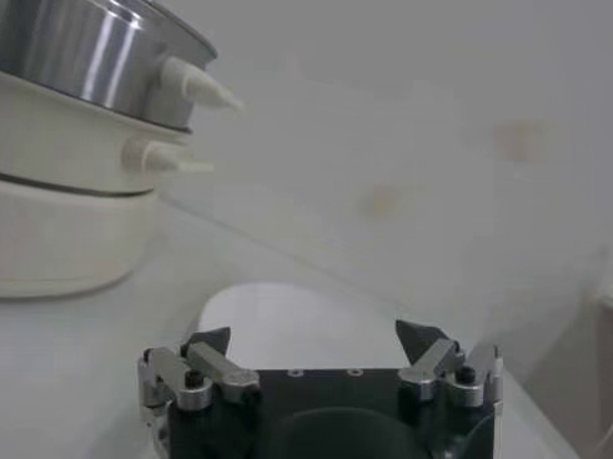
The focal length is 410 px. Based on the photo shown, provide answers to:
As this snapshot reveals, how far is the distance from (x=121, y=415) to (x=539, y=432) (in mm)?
417

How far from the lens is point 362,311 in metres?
0.583

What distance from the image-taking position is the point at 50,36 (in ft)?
0.746

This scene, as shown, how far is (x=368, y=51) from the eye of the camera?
649mm

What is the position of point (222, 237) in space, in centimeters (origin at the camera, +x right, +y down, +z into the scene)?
(-13.0, 1.3, 63.5)

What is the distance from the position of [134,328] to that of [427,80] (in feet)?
1.827

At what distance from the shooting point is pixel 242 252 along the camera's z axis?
607 mm

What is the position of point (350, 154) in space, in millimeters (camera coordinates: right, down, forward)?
(70, -122, 672)

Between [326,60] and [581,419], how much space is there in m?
0.758

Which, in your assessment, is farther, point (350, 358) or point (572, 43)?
point (572, 43)

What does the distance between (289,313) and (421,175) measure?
1.180 ft

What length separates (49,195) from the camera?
264 millimetres

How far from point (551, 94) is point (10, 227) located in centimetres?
71.2

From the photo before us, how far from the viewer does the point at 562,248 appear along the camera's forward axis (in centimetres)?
67.6

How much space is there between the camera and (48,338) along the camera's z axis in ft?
0.866

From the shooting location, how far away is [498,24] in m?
0.628

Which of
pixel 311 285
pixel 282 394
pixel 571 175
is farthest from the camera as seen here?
pixel 571 175

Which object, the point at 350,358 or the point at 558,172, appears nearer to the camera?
the point at 350,358

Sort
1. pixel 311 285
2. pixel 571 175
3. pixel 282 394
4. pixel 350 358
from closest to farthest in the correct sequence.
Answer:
pixel 282 394, pixel 350 358, pixel 311 285, pixel 571 175

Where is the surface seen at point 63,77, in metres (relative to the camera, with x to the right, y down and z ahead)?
(-0.144, -0.089, 0.239)

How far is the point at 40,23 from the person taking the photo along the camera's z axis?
222 millimetres

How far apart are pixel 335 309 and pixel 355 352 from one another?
70 mm
